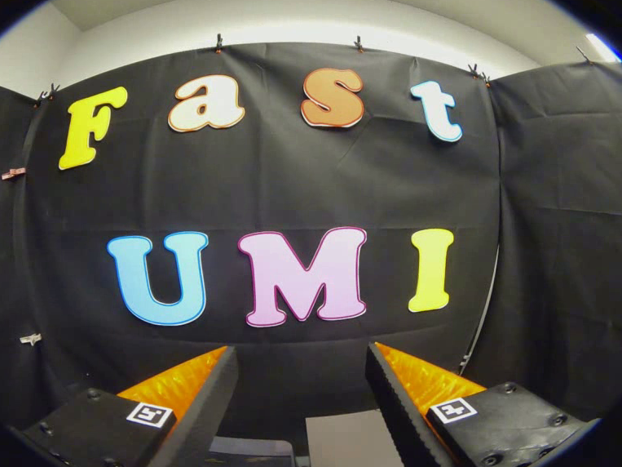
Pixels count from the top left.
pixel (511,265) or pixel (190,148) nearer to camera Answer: Pixel (190,148)
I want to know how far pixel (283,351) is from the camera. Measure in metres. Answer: 0.718 metres
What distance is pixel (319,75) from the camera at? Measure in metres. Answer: 0.743 metres
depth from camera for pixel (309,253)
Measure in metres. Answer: 0.737 metres
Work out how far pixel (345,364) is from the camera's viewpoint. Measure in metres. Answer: 0.745 metres
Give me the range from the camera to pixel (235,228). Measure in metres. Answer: 0.705 metres
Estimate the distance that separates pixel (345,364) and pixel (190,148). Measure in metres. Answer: 0.886 metres
